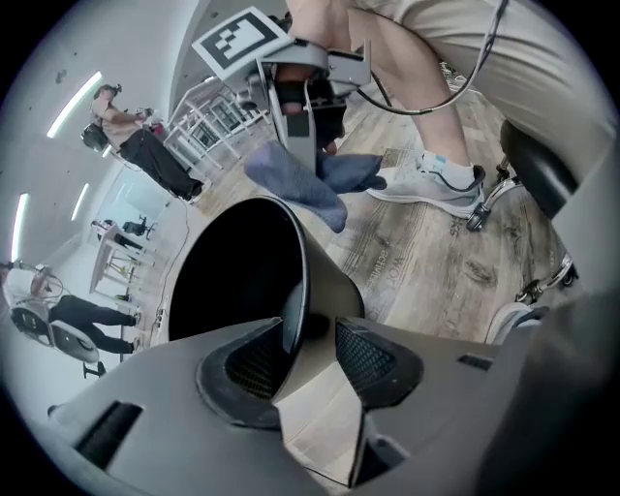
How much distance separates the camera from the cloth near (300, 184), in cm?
13.2 cm

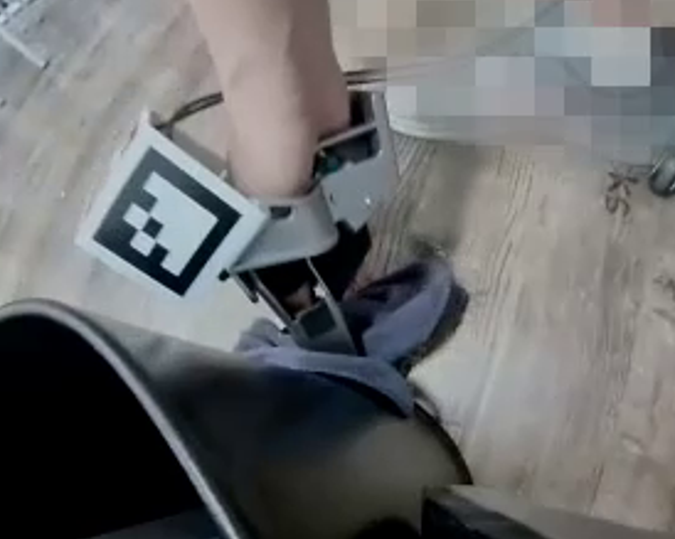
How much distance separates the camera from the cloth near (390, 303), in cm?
27.2 cm

